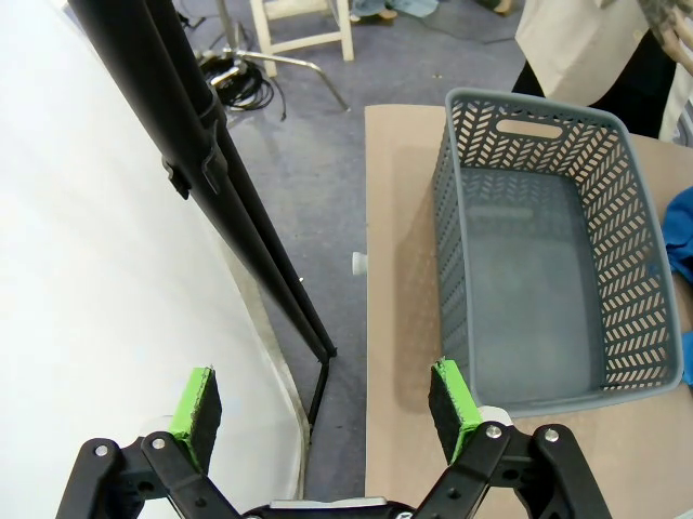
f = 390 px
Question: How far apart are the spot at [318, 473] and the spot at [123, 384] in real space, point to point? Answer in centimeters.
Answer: 87.2 centimeters

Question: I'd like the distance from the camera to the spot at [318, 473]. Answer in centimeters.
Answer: 113.4 centimeters

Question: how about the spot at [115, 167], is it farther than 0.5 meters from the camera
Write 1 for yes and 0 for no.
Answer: 1

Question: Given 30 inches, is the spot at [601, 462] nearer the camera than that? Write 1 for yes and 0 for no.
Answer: 1

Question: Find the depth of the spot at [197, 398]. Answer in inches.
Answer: 4.4 inches

